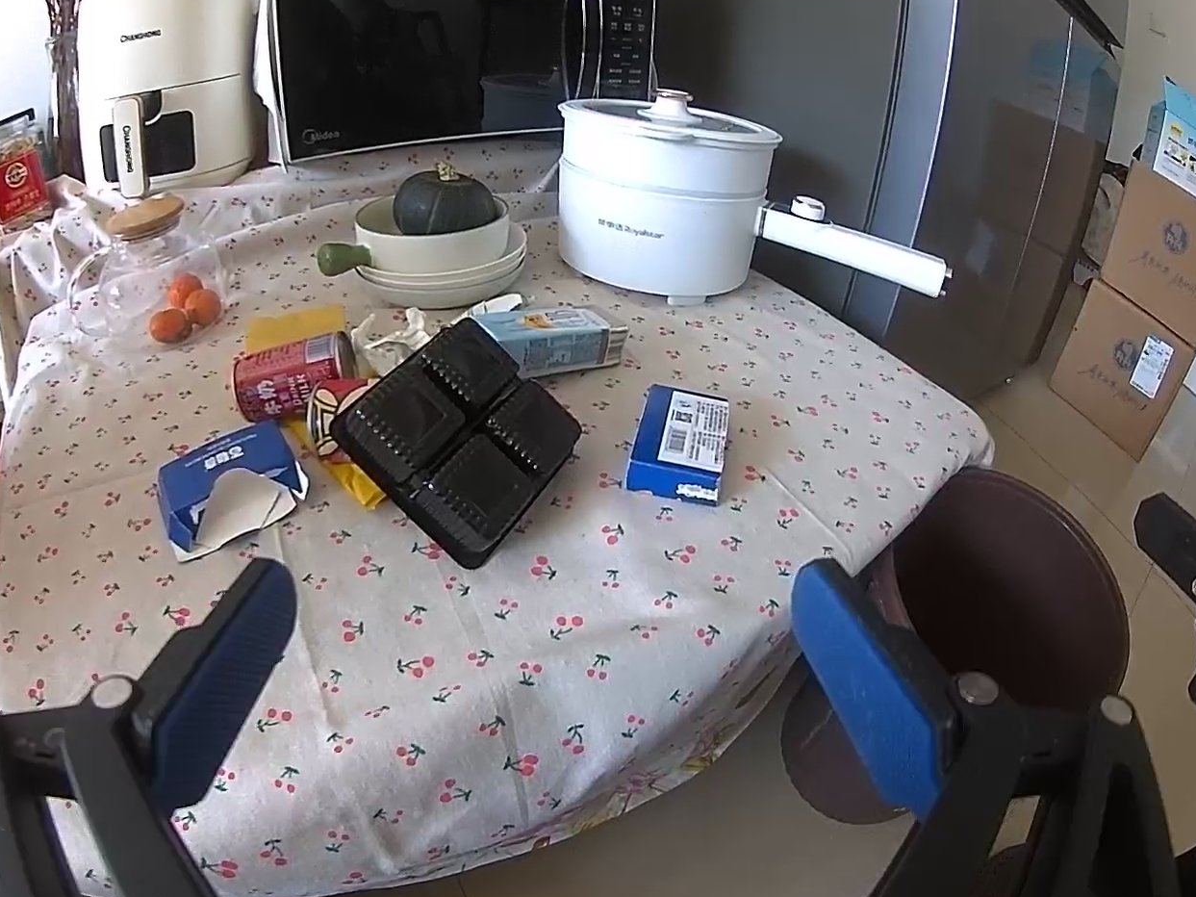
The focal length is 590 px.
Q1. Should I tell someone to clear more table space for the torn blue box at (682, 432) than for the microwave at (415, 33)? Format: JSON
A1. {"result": "no"}

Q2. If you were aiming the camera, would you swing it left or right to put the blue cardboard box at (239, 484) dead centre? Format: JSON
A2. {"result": "left"}

